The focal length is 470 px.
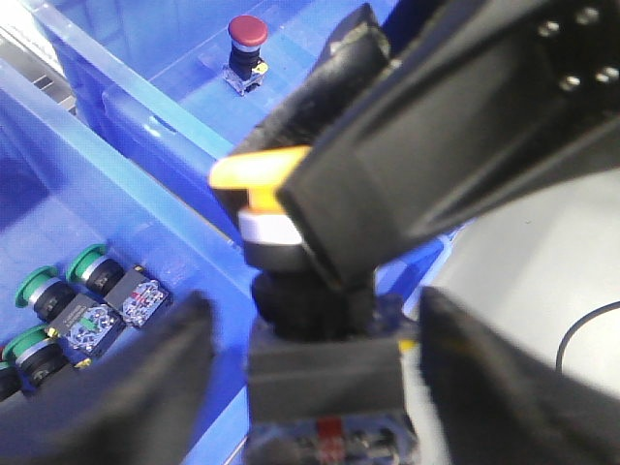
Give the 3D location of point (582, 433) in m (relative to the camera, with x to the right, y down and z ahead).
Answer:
(0.037, 0.030, 0.065)

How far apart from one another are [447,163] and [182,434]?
0.253 feet

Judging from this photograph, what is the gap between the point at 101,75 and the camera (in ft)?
1.057

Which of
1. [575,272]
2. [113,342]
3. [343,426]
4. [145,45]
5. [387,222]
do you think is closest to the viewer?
[387,222]

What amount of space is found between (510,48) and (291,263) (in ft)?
0.195

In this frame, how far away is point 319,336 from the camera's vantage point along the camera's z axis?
0.115 metres

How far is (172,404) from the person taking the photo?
9.0 cm

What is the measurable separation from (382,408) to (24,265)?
38.8cm

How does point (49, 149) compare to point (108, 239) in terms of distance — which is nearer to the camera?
point (49, 149)

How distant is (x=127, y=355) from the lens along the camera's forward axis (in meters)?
0.085

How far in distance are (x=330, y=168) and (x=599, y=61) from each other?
0.059 meters

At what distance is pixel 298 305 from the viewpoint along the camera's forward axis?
110 mm

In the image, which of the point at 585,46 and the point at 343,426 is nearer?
the point at 585,46

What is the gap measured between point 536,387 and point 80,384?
0.072 metres

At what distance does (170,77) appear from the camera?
52.1 centimetres

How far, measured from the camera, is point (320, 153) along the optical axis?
0.081 metres

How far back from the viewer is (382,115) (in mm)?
80

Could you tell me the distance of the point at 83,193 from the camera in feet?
1.159

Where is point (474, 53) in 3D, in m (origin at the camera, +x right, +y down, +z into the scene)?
(0.029, -0.027, 0.084)

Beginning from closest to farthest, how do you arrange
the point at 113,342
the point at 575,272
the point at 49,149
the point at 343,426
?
1. the point at 343,426
2. the point at 49,149
3. the point at 113,342
4. the point at 575,272

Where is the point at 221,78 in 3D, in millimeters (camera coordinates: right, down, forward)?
(-100, -148, 533)

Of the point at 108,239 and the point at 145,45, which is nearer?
the point at 108,239

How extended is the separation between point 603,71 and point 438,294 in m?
0.058
